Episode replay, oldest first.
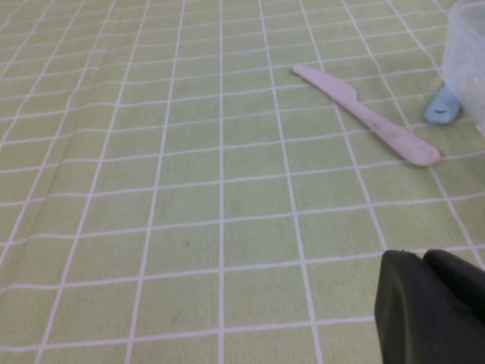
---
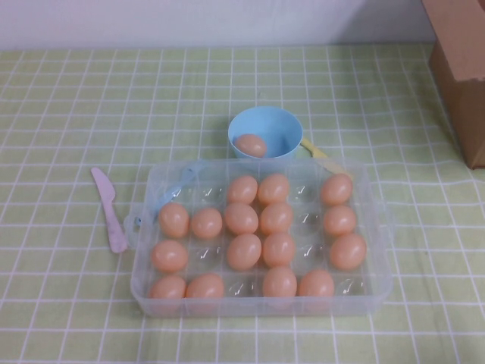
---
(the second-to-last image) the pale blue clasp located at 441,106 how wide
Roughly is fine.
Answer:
24 millimetres.
